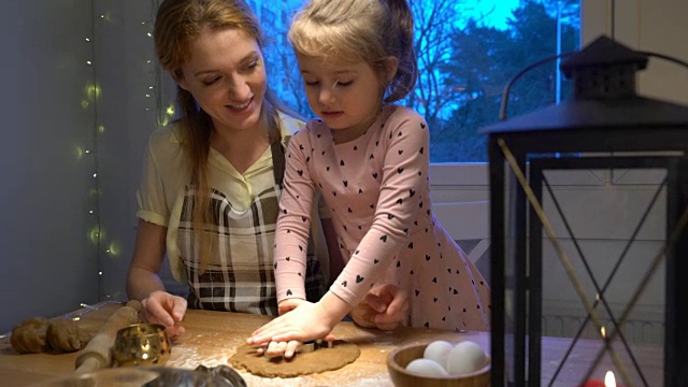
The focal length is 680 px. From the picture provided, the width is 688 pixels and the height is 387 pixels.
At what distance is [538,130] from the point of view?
611 mm

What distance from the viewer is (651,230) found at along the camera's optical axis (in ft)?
1.97

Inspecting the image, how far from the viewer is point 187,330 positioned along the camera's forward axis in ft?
4.25

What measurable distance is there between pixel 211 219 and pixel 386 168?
1.70 ft

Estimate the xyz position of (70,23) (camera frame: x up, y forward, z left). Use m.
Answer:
(0.65, 2.59, 1.05)

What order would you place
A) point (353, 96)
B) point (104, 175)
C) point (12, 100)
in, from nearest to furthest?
point (353, 96)
point (12, 100)
point (104, 175)

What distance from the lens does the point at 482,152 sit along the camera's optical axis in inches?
93.8

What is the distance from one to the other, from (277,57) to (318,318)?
1.64 m

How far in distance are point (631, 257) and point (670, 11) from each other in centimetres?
170

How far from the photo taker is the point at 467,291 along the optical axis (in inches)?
55.2

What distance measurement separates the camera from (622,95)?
624mm

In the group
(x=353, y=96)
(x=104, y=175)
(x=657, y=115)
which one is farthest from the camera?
(x=104, y=175)

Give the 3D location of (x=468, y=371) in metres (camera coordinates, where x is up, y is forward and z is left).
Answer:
(-0.23, 0.87, -0.16)

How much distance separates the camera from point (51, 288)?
8.18ft

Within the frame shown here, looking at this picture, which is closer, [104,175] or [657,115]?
[657,115]

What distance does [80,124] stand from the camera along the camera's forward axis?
2650 millimetres

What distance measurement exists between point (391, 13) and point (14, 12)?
1593 mm

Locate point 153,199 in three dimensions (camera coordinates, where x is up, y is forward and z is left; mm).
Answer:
(-14, 1608, 453)

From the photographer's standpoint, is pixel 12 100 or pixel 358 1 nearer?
pixel 358 1

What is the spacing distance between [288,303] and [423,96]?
141 cm

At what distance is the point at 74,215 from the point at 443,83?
4.89 ft

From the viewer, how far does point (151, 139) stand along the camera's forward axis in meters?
1.65

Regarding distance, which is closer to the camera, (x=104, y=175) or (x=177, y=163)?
(x=177, y=163)
